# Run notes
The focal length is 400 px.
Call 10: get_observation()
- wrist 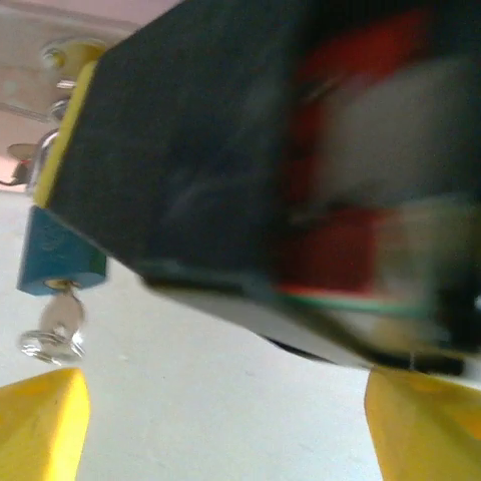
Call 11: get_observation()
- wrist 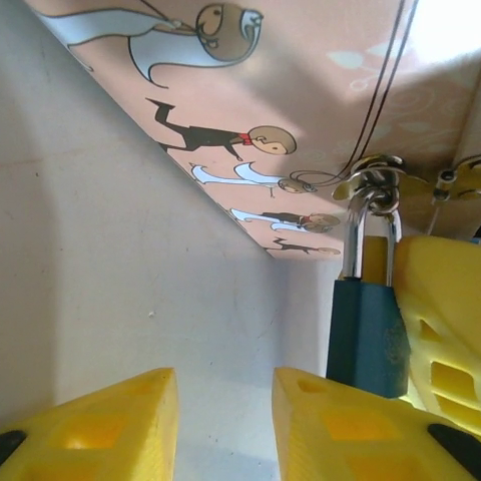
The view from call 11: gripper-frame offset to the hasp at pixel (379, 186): Right 1.4in / up 1.7in / forward 0.7in
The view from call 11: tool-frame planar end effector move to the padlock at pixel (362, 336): Right 1.1in / up 0.8in
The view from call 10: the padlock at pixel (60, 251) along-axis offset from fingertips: 0.5in
